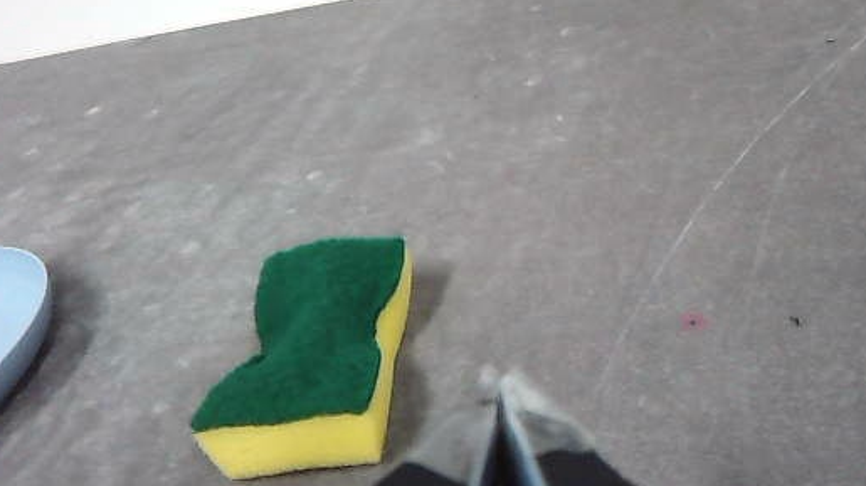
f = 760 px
### Viewing the camera frame correctly, on which side of the gripper is the sponge, right or left?
left

### If a tool sits on the right side of the sponge in the camera's view and pushes it sideways, will the sponge move away from the gripper?
yes

